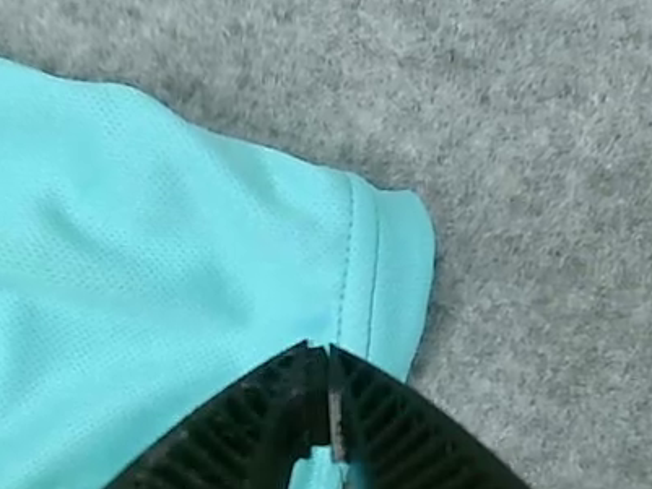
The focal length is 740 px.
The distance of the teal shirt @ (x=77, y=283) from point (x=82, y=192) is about 0.9 inches.
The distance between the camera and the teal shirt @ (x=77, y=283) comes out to 7.5 inches.
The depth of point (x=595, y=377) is 8.7 inches.
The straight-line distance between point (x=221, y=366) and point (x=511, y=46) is 4.7 inches.
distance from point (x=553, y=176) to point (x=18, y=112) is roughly 5.7 inches
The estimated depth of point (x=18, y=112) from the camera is 7.4 inches.
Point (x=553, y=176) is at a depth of 8.5 inches.
